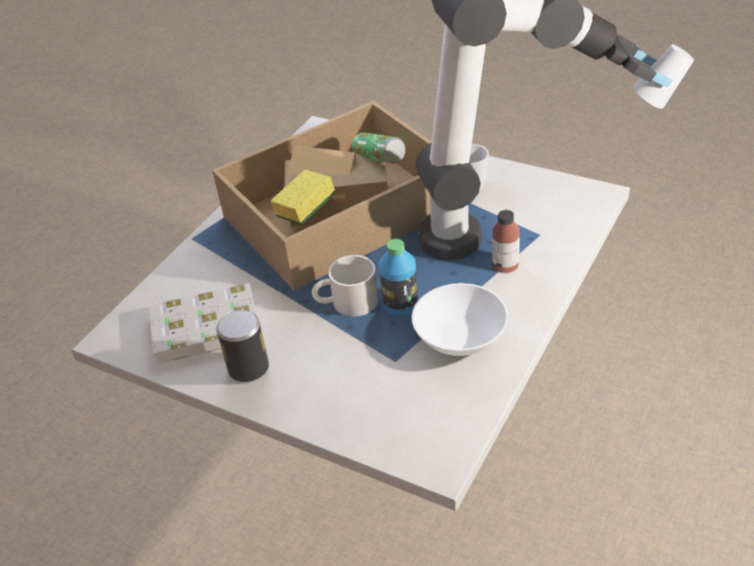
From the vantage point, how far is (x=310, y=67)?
4.270 metres

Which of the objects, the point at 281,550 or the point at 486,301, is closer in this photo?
the point at 486,301

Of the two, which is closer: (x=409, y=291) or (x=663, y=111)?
(x=409, y=291)

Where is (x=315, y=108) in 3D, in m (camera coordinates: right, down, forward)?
(-0.263, -0.745, 4.004)

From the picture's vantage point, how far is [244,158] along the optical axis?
194.4cm

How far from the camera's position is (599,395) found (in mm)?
2699

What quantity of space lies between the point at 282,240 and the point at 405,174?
16.91 inches

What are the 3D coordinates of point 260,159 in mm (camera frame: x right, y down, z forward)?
(-243, -257, 1966)

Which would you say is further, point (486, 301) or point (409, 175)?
point (409, 175)

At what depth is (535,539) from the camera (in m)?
2.370

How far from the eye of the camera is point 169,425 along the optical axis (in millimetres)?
2750

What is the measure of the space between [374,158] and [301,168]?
153mm

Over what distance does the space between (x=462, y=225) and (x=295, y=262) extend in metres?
0.329

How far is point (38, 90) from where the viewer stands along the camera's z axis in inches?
170.31

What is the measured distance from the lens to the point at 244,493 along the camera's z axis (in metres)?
2.548

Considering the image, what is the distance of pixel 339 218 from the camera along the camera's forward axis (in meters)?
1.774

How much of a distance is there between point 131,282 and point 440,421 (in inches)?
77.58
